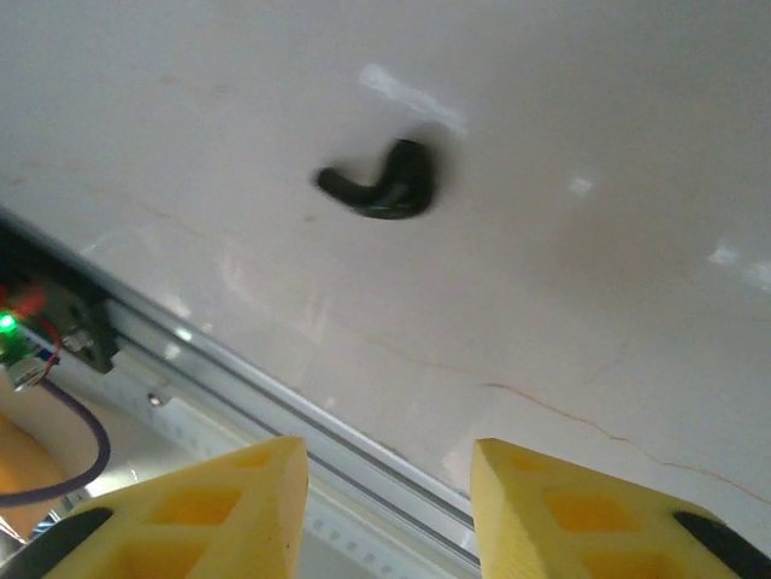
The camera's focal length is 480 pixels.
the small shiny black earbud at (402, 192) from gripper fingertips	5.5 centimeters
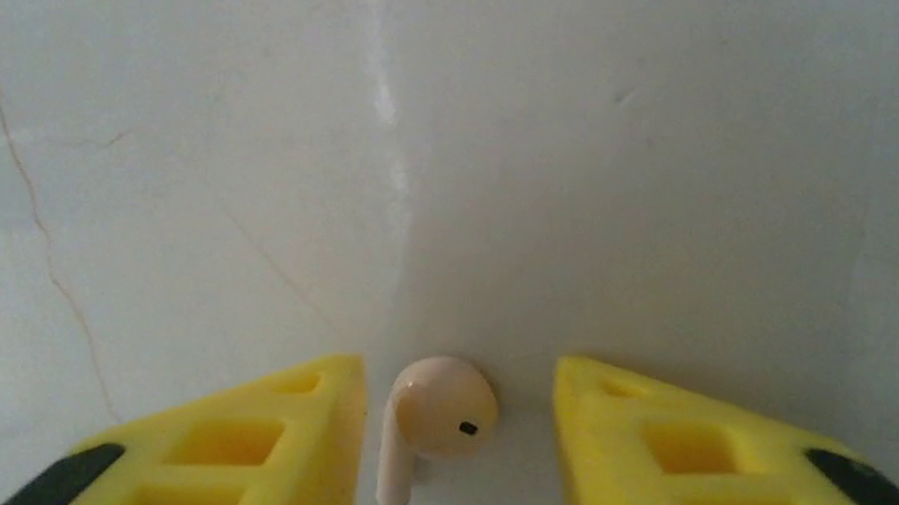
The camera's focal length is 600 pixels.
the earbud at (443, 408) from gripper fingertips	0.7 centimeters
